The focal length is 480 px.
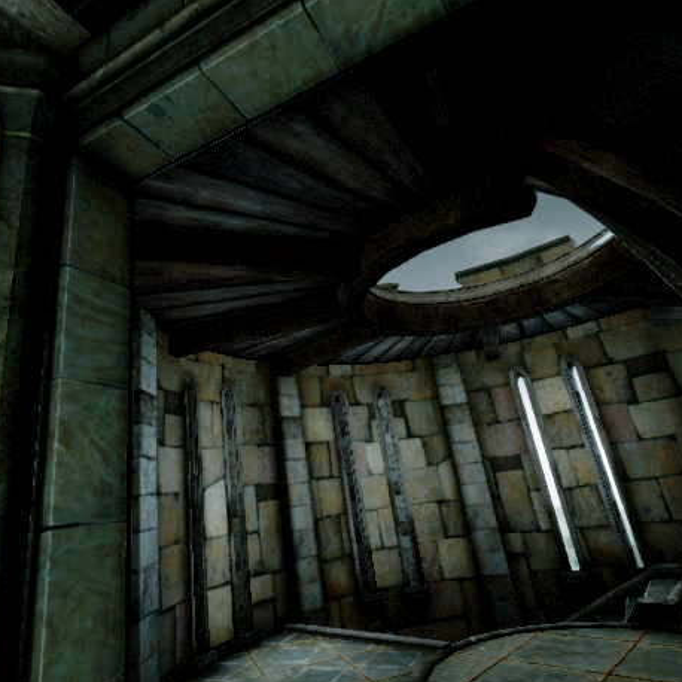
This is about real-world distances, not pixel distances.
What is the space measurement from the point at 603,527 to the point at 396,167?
767 centimetres

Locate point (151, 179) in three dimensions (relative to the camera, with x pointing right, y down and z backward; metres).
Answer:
(-1.43, -1.22, -3.38)

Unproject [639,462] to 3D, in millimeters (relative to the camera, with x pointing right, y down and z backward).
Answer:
(4823, 1944, -8528)

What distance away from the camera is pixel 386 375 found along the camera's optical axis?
991cm

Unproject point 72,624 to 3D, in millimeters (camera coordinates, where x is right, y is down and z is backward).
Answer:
(-1003, 1047, -1752)

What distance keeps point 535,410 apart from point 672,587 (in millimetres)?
3092

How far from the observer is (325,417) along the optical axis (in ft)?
30.0

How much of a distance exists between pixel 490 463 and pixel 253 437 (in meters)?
4.52

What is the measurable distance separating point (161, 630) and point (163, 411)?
7.93 ft

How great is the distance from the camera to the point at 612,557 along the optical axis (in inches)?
337

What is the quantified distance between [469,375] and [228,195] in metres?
7.31

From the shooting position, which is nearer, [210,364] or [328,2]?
[328,2]

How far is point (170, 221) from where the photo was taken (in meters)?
3.93

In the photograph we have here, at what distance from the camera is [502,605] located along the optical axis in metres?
8.76

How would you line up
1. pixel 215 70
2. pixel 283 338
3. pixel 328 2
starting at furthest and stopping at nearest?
pixel 283 338 > pixel 215 70 > pixel 328 2

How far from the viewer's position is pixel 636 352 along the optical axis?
8.73 meters

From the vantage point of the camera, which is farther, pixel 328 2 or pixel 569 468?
pixel 569 468

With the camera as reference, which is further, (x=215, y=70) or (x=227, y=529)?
(x=227, y=529)

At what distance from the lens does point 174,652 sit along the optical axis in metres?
5.52

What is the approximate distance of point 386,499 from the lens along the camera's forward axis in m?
9.14

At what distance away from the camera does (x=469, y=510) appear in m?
9.20

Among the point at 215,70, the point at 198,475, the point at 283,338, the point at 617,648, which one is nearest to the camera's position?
the point at 215,70

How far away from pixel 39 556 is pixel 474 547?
859 cm
